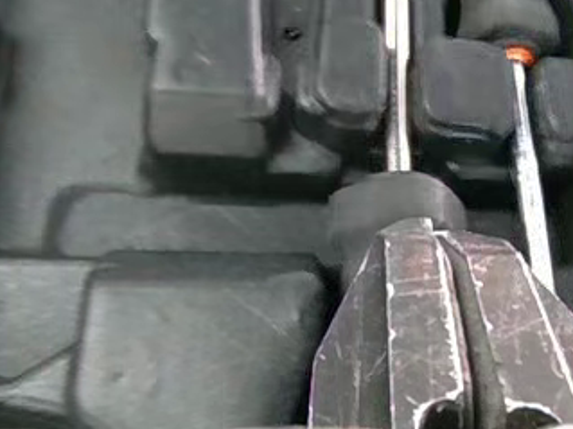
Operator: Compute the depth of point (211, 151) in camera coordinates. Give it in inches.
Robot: 5.0 in or so.
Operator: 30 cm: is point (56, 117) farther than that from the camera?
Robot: No.
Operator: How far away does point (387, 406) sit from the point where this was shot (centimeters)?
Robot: It's 6.2 cm away.
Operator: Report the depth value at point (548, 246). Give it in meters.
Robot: The camera is 0.118 m from point (548, 246).
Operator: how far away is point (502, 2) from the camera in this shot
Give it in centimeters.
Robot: It's about 13.5 cm away.
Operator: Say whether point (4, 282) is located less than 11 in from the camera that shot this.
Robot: Yes.
